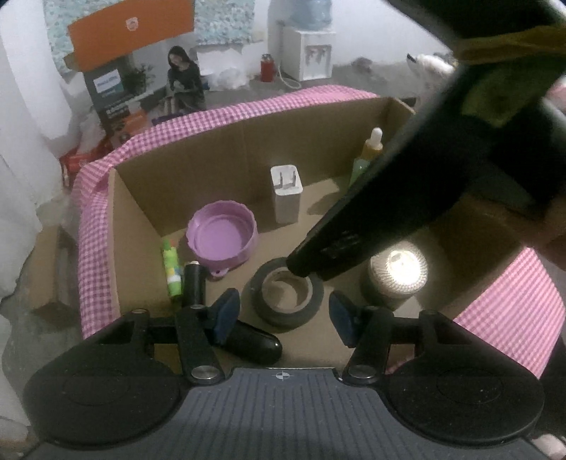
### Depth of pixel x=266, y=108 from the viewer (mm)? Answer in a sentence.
Measured from the camera, pixel x=266, y=108 is 391 mm away.

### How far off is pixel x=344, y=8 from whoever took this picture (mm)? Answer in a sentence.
The photo places pixel x=344, y=8 at a depth of 1239 mm.

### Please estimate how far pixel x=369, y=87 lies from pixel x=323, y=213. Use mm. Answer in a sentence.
The segment joining pixel x=369, y=87 and pixel x=323, y=213 has a length of 1531 mm.

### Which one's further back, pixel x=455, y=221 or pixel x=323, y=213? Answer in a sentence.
Of pixel x=455, y=221 and pixel x=323, y=213, the one sitting further away is pixel x=323, y=213.

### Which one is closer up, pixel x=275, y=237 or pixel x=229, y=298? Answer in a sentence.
For pixel x=275, y=237 versus pixel x=229, y=298, closer to the camera is pixel x=229, y=298.

